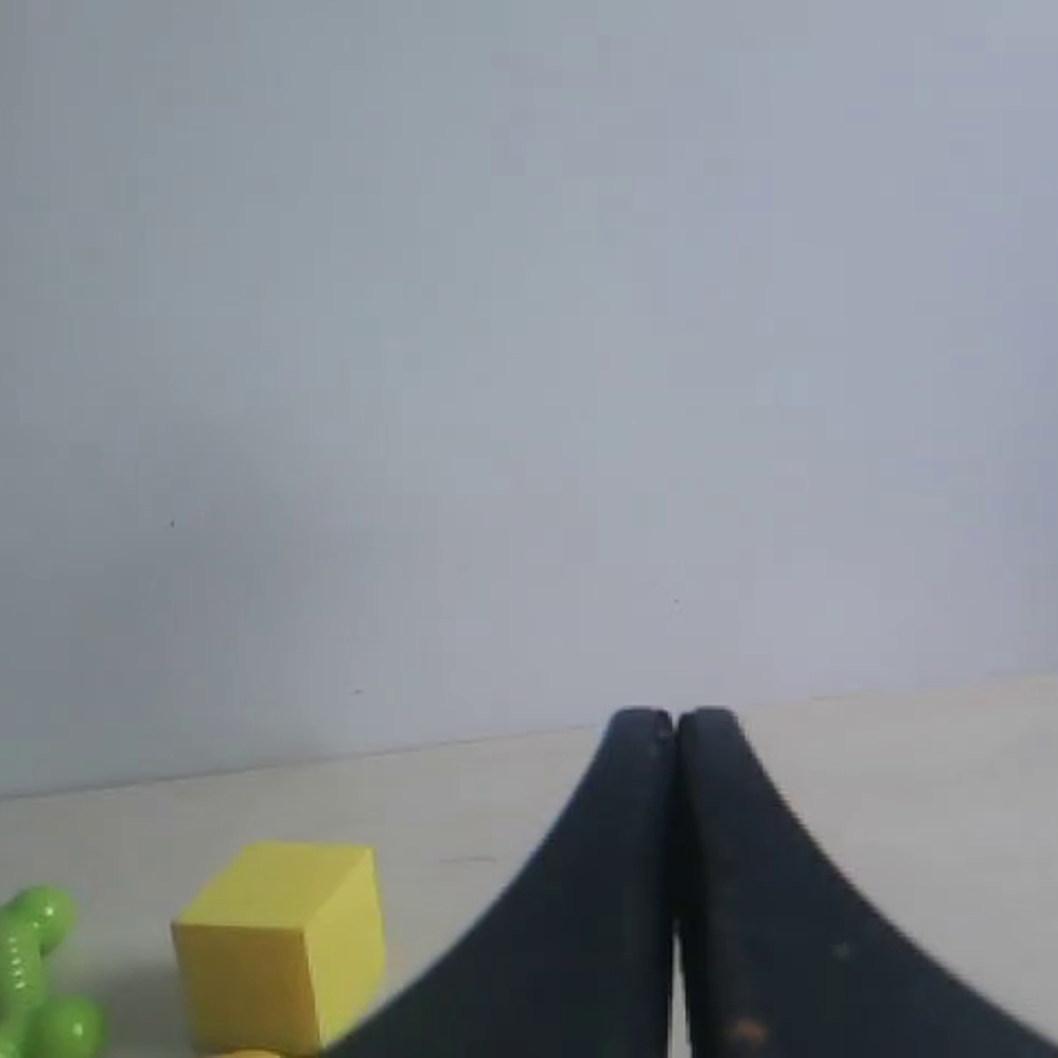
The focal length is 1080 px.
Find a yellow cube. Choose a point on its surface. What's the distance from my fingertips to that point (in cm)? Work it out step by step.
Where the fingertips would meet: pixel (678, 791), depth ~ 12.0 cm
Yellow cube: pixel (278, 946), depth ~ 43.0 cm
Ahead = object depth - fingertip depth = 43.0 - 12.0 = 31.0 cm
Right of the fingertips ~ -15.3 cm
Down from the fingertips ~ 14.7 cm
Distance = sqrt(ahead**2 + right**2 + down**2) = sqrt(31.0**2 + (-15.3)**2 + 14.7**2) = 37.6 cm
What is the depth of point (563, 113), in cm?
59.7
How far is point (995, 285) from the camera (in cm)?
65.4
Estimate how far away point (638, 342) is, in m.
0.640
